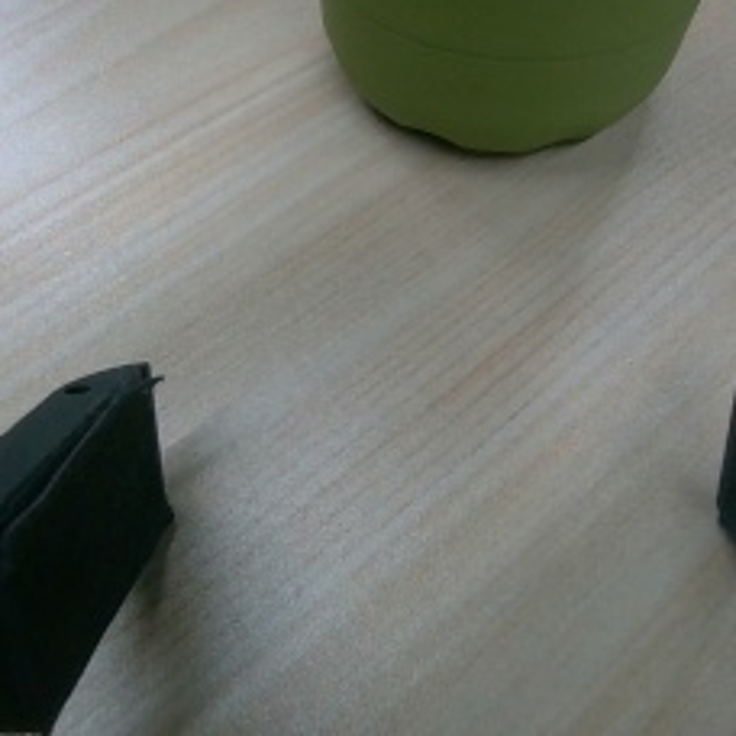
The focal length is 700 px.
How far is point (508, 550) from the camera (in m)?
0.100
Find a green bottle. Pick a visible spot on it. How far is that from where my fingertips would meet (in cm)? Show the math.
Where the fingertips would meet: pixel (447, 395), depth ≈ 11.4 cm
Green bottle: pixel (505, 53), depth ≈ 11.2 cm
Ahead = object depth - fingertip depth = 11.2 - 11.4 = -0.2 cm
Right of the fingertips ≈ 0.9 cm
Down from the fingertips ≈ -5.5 cm
Distance = √(ahead² + right² + down²) = √((-0.2)² + 0.9² + (-5.5)²) = 5.6 cm
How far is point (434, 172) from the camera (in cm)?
13.3
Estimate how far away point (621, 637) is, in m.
0.094
